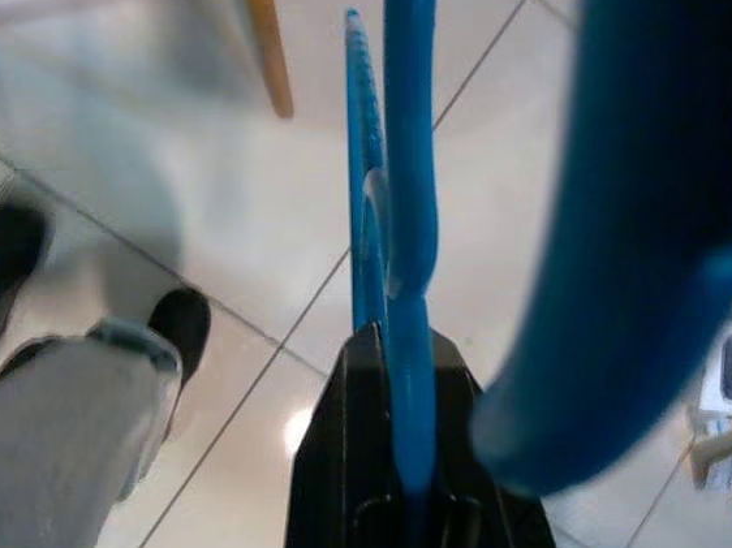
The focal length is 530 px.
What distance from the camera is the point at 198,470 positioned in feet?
1.979

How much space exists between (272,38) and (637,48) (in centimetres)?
57.4

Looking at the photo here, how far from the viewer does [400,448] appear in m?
0.069

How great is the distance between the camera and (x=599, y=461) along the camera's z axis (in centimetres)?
7.3

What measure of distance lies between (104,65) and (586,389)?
2.080 feet

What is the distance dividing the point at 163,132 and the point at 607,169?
1.928 ft

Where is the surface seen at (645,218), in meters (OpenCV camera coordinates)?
(0.033, -0.007, 0.063)

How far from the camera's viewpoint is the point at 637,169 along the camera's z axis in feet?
0.214

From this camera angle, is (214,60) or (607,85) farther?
(214,60)

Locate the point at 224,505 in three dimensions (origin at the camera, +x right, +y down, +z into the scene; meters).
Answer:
(-0.166, 0.271, 0.611)

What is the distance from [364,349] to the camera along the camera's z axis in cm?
8.3

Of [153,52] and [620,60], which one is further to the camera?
[153,52]

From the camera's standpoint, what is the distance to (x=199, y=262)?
59.7 cm

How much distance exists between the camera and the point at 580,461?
0.070 meters

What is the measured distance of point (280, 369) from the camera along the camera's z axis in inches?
24.42

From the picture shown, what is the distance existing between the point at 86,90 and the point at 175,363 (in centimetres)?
32.0

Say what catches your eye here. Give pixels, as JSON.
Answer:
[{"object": "blue hanger", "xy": [405, 158]}]
